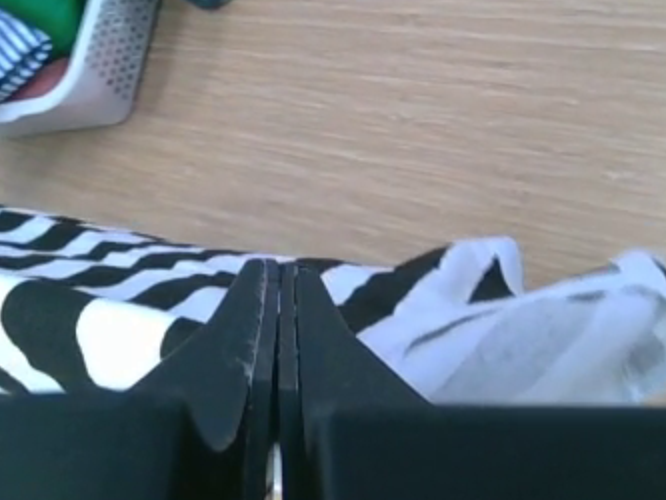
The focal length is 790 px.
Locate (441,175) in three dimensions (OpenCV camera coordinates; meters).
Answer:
(0.073, -0.052, 0.537)

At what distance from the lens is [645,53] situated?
1.625 feet

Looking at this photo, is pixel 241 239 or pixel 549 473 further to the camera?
pixel 241 239

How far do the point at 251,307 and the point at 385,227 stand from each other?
0.435m

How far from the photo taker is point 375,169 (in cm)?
56.3

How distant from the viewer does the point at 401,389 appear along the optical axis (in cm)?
8.7

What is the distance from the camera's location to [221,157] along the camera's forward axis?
24.96 inches

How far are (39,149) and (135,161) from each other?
13.5cm

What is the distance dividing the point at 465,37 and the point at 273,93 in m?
0.163

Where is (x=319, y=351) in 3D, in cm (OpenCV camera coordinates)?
(-0.2, 1.2, 9.6)

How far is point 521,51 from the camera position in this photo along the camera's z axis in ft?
1.761

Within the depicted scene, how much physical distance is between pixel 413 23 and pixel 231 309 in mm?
514

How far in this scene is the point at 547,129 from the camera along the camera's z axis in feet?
1.677

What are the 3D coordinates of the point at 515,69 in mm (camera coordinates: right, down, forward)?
(125, -125, 535)

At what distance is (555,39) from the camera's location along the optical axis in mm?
527

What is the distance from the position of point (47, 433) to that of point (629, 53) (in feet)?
1.723

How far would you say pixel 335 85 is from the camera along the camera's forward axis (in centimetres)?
60.2

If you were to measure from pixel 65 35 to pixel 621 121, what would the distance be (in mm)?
443

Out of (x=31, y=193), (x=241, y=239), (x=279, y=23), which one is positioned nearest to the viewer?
(x=241, y=239)

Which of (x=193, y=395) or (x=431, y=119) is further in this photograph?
(x=431, y=119)

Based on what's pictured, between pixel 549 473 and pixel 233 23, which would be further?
pixel 233 23

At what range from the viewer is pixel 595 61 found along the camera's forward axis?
51.0 cm

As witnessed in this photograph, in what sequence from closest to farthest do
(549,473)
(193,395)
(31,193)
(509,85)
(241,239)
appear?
1. (549,473)
2. (193,395)
3. (509,85)
4. (241,239)
5. (31,193)
